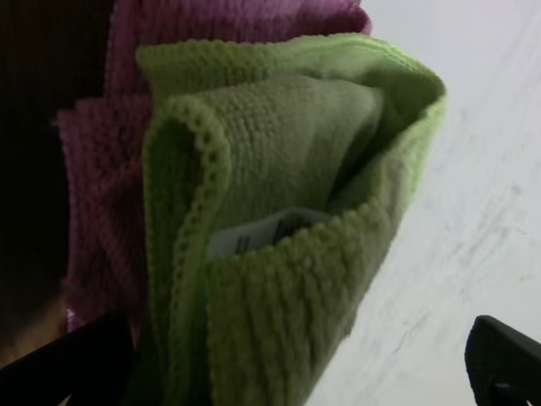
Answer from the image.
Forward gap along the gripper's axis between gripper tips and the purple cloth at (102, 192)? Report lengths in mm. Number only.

15

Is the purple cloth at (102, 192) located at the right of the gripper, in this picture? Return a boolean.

false

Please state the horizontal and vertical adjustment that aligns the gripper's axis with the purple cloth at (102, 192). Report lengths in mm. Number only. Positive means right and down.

-49, -34

